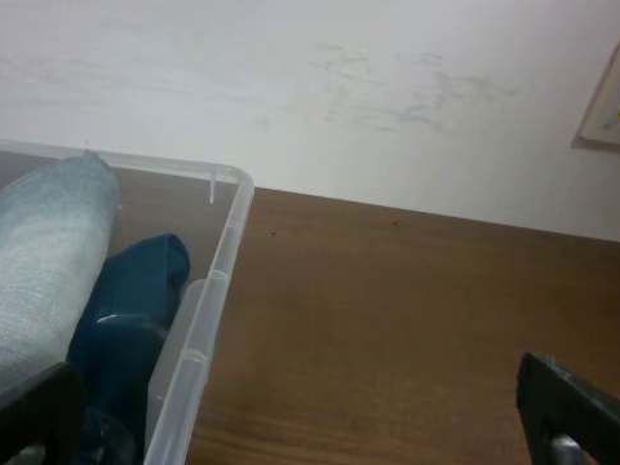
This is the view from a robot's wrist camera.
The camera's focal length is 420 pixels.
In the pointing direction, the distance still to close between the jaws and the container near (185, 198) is 26cm.
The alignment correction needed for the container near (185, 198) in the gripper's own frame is 8cm left and 5cm down.
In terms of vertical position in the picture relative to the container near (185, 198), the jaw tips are further down.
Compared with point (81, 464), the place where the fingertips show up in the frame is higher.
